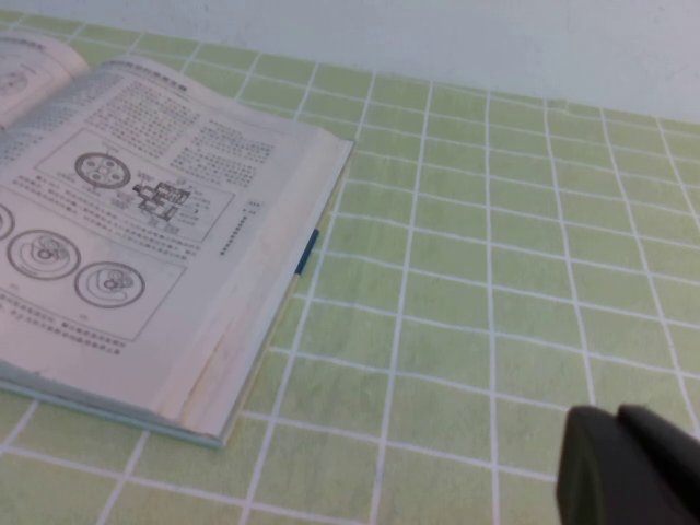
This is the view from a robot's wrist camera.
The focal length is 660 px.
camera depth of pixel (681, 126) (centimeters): 53.9
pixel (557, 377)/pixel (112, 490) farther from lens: pixel (557, 377)
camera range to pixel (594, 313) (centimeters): 36.0
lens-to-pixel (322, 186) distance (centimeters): 39.5
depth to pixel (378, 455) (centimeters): 27.4
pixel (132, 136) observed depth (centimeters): 38.5
